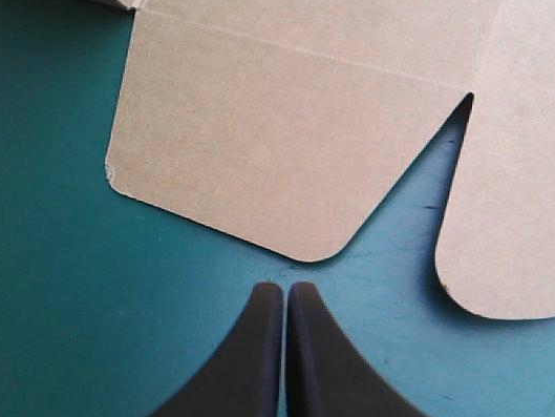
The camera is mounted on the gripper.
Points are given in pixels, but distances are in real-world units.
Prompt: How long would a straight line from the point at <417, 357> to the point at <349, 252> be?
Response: 49 mm

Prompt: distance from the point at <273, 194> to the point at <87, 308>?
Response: 94 mm

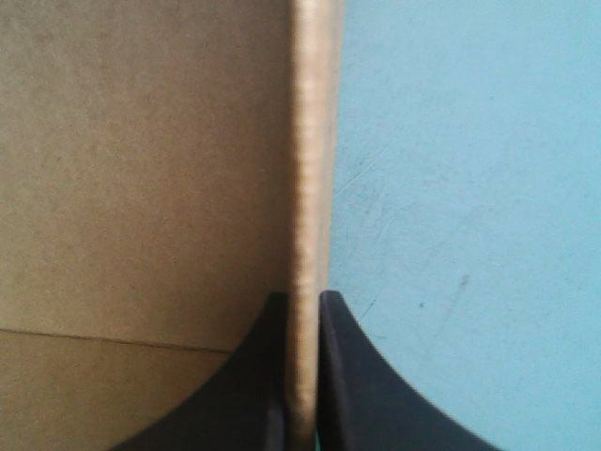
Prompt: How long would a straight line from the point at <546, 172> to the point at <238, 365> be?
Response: 355 mm

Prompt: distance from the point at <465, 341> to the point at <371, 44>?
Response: 239 mm

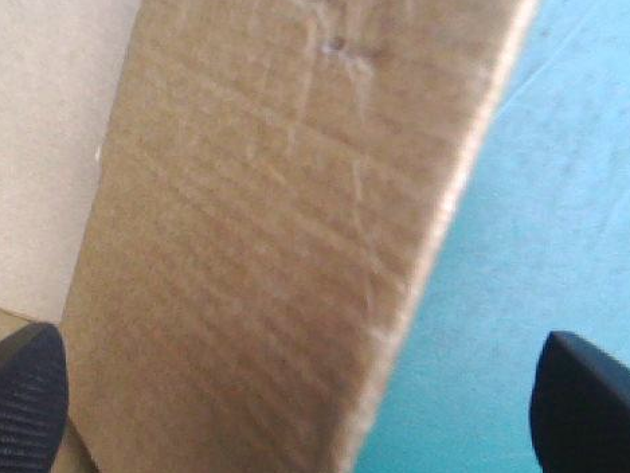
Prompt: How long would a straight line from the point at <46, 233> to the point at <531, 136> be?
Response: 141 mm

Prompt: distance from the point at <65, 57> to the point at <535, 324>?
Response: 154 mm

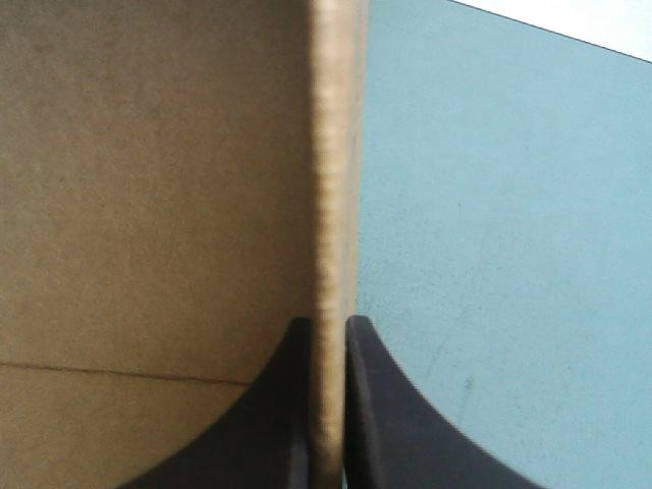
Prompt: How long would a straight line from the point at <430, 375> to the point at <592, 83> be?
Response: 325 mm

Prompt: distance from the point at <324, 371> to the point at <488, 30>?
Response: 498 mm

